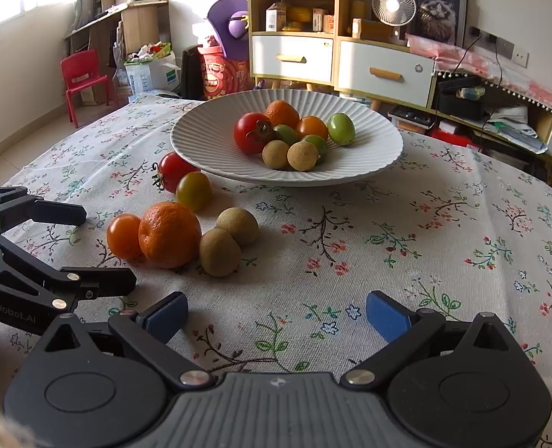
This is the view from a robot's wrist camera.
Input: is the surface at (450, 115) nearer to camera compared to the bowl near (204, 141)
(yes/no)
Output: No.
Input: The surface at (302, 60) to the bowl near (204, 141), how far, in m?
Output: 0.949 m or so.
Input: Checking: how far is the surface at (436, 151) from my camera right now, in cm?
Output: Around 28.3 cm.
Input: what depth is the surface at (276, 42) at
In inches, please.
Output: I'd estimate 38.1 in.
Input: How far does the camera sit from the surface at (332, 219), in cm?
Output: Around 19.5 cm.
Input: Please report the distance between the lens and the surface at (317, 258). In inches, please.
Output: It's about 6.7 in away.
